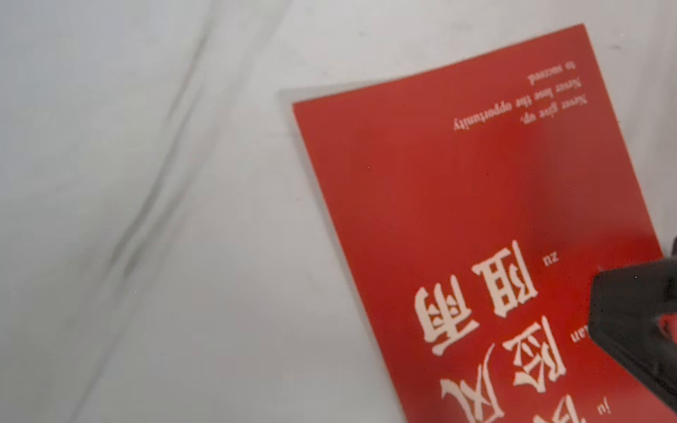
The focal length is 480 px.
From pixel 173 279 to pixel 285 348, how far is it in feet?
0.085

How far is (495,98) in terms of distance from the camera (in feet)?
0.410

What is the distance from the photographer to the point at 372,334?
0.109 metres

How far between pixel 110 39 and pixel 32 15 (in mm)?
13

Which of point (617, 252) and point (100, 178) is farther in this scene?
point (617, 252)

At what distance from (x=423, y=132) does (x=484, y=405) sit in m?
0.066

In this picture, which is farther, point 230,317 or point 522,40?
point 522,40

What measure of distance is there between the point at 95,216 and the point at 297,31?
0.056 metres

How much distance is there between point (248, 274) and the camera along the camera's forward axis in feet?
0.349

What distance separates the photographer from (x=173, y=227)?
10.5 cm

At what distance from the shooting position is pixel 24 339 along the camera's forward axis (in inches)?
3.83

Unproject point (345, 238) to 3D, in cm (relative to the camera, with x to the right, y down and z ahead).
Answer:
(0.2, 0.6, 11.1)

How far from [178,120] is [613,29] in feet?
0.414

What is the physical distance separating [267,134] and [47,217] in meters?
0.043

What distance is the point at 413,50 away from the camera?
123 mm

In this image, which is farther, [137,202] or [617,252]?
[617,252]

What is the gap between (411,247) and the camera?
0.114 m

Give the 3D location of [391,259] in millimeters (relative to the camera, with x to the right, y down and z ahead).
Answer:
(13, 11, 112)

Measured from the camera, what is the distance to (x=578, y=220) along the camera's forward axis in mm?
125

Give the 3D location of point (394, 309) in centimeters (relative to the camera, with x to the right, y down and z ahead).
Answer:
(1.4, 2.2, 11.1)

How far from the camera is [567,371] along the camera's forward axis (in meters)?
0.117
